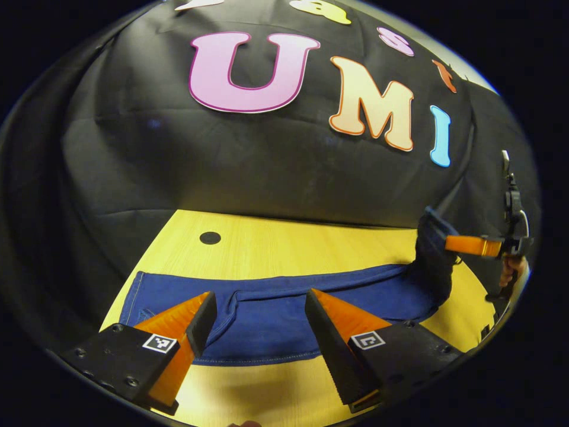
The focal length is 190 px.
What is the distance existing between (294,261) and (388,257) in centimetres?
30.8

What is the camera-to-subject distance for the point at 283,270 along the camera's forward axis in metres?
0.40

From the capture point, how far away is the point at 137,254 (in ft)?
1.71

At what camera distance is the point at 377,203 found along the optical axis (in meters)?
0.57

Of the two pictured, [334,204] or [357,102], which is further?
[334,204]

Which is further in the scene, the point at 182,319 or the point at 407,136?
the point at 407,136

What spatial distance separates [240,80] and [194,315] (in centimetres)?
49.0

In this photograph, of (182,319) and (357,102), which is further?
(357,102)

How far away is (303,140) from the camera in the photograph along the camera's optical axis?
1.444 ft

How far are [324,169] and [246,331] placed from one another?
456 mm

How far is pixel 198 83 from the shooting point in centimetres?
31.7

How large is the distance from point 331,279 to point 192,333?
1.164 feet

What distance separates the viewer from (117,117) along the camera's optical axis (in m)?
0.30

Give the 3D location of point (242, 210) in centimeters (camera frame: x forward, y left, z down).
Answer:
(54.1, 12.3, -1.1)

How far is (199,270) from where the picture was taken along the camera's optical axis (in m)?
0.34

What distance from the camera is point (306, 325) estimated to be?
0.26 m

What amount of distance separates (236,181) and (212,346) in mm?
428

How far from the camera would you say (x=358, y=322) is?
0.09 meters

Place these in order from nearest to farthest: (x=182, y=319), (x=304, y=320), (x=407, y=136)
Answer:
1. (x=182, y=319)
2. (x=304, y=320)
3. (x=407, y=136)

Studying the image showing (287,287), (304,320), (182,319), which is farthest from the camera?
(287,287)

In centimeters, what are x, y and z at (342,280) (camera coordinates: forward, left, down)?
(37.9, -13.1, 16.2)

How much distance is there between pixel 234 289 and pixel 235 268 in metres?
0.07

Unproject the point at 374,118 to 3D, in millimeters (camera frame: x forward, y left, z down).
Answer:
(424, -258, -294)
